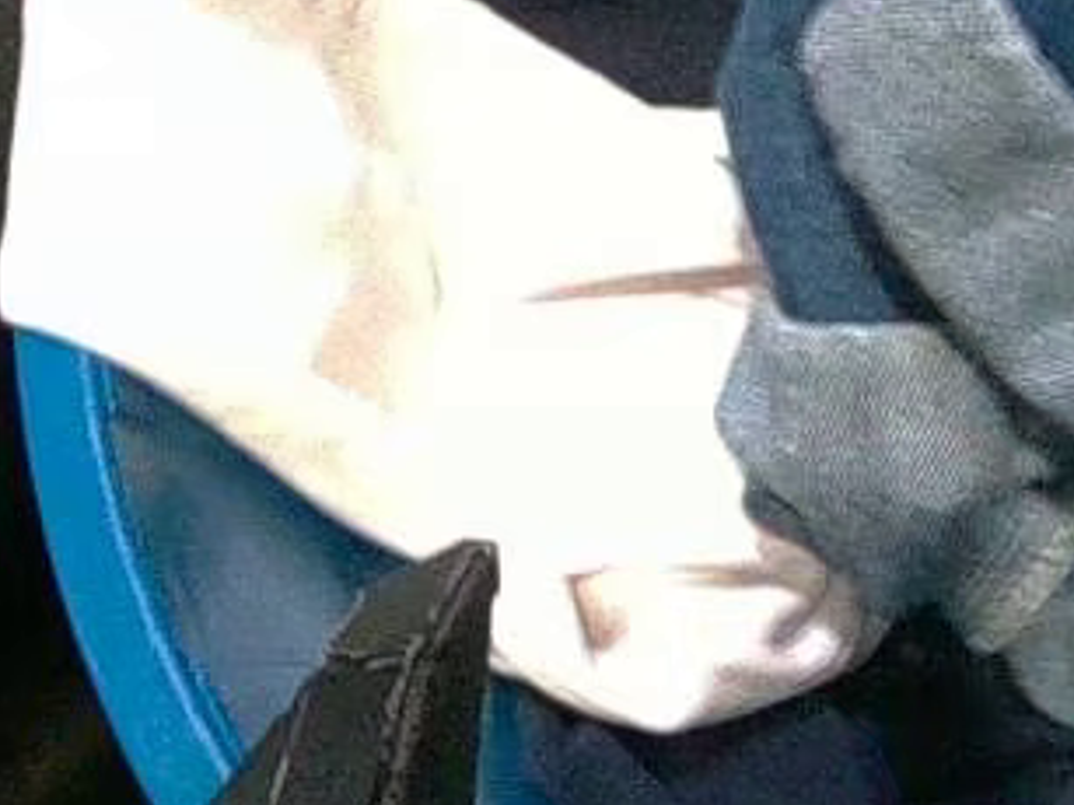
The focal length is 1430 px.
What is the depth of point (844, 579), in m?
0.203
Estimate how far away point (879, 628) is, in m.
0.210
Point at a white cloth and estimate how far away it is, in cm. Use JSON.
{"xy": [428, 264], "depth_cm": 22.9}
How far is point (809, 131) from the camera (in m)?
0.167
